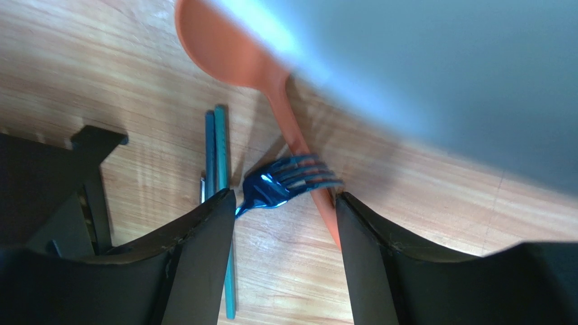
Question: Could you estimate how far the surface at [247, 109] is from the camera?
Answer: 126 millimetres.

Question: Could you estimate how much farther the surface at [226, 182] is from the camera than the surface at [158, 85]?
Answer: 26 millimetres.

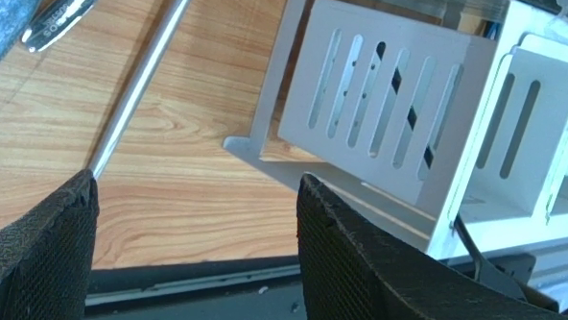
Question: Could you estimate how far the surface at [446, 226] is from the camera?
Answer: 264 millimetres.

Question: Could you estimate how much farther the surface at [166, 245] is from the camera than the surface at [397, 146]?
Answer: 65 millimetres.

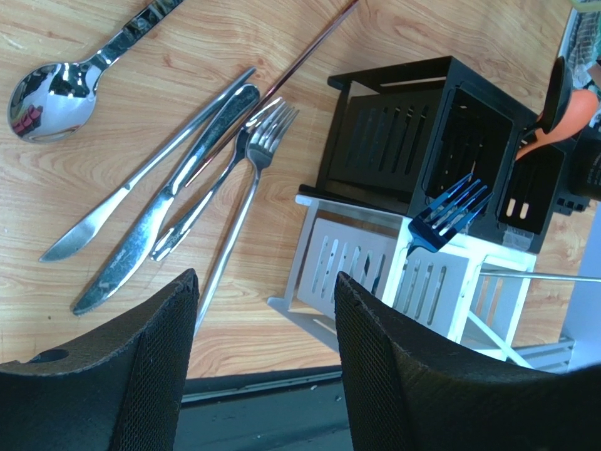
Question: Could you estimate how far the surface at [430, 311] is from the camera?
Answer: 346 millimetres.

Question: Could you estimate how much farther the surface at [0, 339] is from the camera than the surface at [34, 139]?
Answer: 35 millimetres.

